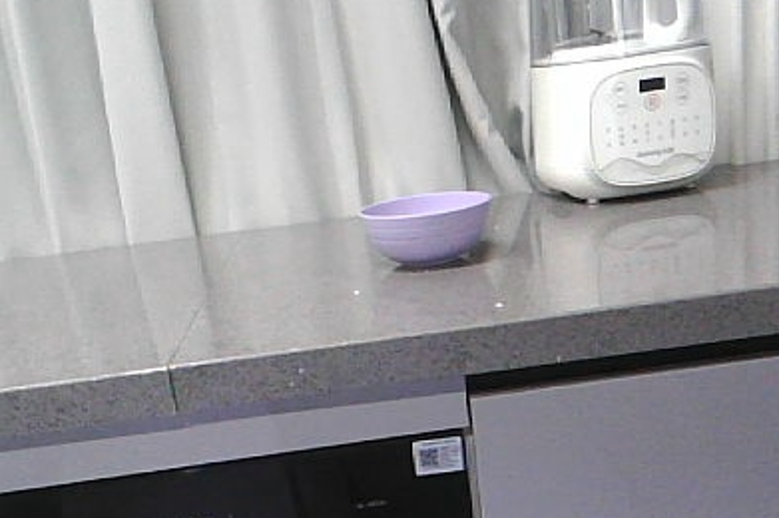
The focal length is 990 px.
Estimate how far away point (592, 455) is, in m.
0.82
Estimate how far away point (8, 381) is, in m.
0.79
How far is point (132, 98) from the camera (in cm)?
131.6
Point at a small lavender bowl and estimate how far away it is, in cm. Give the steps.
Location: (417, 230)
Endpoints: (371, 239), (485, 220)
Apparent size = sqrt((485 - 371)^2 + (239 - 220)^2) = 116 px
Physical size ≈ 11.2 cm
Distance from the camera = focal length * physical size / apparent size = 990 * 11.2 / 116 = 95.6 cm
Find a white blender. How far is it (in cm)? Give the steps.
Location: (622, 56)
Endpoints: (532, 62), (709, 58)
Apparent size = sqrt((709 - 532)^2 + (62 - 58)^2) = 177 px
Physical size ≈ 21.3 cm
Distance from the camera = focal length * physical size / apparent size = 990 * 21.3 / 177 = 119.1 cm
